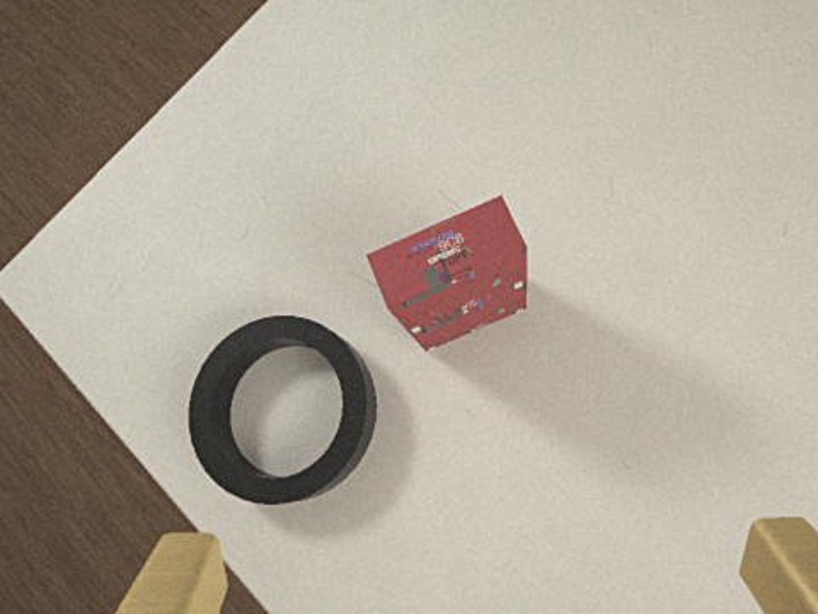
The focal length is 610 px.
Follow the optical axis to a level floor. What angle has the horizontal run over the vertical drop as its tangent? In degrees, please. about 18°
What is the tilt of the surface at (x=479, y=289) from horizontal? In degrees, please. about 90°
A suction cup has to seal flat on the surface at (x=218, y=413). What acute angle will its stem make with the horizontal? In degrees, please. about 2°
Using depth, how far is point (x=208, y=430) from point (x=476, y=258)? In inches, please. about 7 in
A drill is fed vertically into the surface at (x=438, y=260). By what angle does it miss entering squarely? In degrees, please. about 0°
